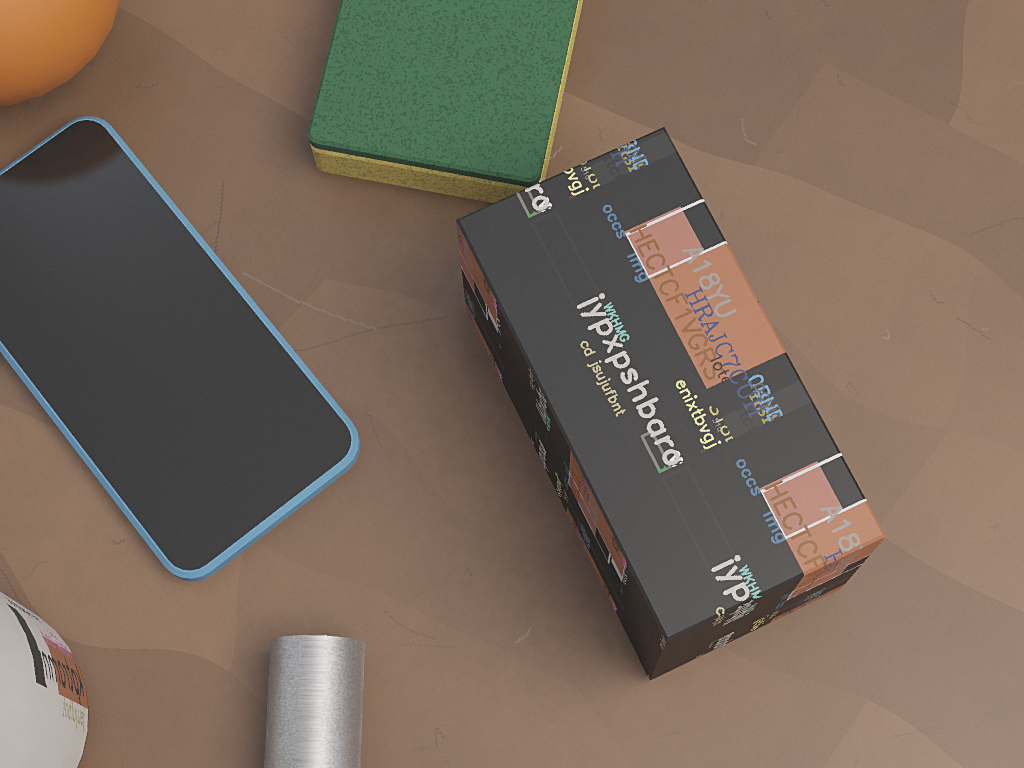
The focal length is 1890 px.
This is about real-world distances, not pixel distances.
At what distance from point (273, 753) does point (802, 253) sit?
22.0 centimetres

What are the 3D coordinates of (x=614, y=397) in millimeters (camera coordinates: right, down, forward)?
(27, 4, 492)

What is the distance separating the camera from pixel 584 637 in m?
0.551

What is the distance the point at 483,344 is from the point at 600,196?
0.280 ft

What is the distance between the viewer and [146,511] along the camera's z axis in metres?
0.555

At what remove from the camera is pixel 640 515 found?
0.483 metres

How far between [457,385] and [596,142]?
0.091m

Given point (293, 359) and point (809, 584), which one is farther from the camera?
point (293, 359)

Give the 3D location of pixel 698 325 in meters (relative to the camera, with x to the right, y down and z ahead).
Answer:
(0.049, -0.015, 0.498)

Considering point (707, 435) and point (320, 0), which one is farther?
point (320, 0)

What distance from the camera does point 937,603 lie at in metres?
0.553

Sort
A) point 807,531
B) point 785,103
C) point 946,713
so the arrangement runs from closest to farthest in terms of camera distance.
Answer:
point 807,531 < point 946,713 < point 785,103

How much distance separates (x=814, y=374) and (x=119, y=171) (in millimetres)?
223

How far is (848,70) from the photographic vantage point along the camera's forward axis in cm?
60.1

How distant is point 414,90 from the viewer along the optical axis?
57.4 cm

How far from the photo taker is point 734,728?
54.3 centimetres

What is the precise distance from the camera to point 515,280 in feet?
1.647
